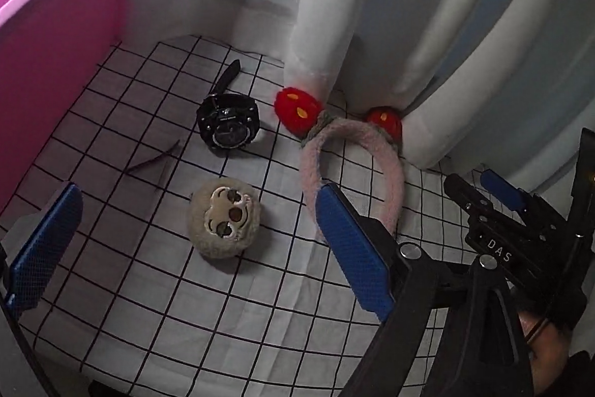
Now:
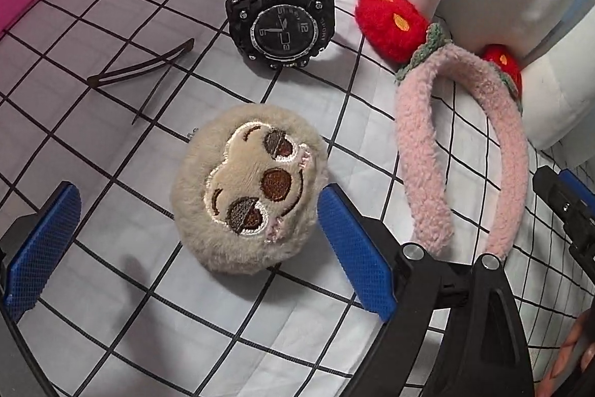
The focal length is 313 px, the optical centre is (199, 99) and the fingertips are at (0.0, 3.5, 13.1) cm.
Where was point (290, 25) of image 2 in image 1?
[234, 130]
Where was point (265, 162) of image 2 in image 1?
[229, 205]
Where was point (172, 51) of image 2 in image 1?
[169, 149]
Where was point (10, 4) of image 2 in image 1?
[53, 118]
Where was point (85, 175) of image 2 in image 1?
[133, 224]
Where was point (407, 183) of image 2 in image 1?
[308, 205]
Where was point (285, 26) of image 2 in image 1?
[231, 131]
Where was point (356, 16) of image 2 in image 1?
[275, 107]
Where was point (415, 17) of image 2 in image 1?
[312, 106]
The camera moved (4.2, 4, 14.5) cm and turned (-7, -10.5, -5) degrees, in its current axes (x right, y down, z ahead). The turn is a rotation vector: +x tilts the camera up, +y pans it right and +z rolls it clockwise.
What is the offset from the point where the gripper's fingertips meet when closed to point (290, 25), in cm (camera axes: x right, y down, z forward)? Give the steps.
In image 1: (234, 130)
Lens distortion: small
Corrected for the turn = (234, 130) rotated by (7, 10.5, 5) degrees = (292, 98)
Disparity in y = 98 − 25 = 73 px
Pixels from centre = 98 − 99 = -1 px
Depth = (focal length × move down − pixels from centre × move ahead) / disparity = (313 × 4 − (-1) × 14.5) / 73 = (1252 − (-14.5)) / 73 = 1266.5 / 73 = 17.3 cm
Right of the camera ≈ 5.3 cm
Down from the camera ≈ -4.3 cm
From the fingertips = (right, down, depth) − fingertips = (5.3, -4.3, 17.3) − (0.0, 3.5, 13.1) = (5.3, -7.8, 4.2) cm
If I closed now, would that point be between the fingertips? no
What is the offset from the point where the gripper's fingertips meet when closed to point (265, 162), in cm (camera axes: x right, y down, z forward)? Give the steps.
In image 1: (229, 205)
Lens distortion: too large to triangulate
Depth ≈ 12.2 cm
Right of the camera = (x − centre x) × depth / focal length = (265 − 199) × 12.2 / 313 = 2.6 cm
Down from the camera = (y − centre y) × depth / focal length = (162 − 99) × 12.2 / 313 = 2.5 cm
From the fingertips = (right, down, depth) − fingertips = (2.6, 2.5, 12.2) − (0.0, 3.5, 13.1) = (2.6, -1.0, -0.9) cm
If I closed now, would that point be between the fingertips? maybe
